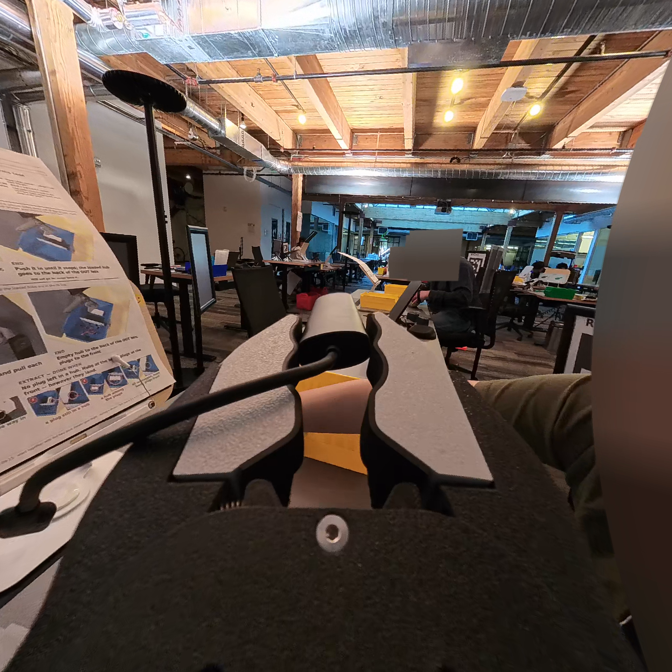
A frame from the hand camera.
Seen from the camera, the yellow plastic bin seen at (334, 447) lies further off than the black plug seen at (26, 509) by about 0.5 metres.
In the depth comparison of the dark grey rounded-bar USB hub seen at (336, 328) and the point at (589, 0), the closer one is the dark grey rounded-bar USB hub seen at (336, 328).
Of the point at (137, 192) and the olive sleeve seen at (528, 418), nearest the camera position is the olive sleeve seen at (528, 418).
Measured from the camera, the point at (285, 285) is 4.8 metres away.
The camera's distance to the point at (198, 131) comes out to 5.0 metres.
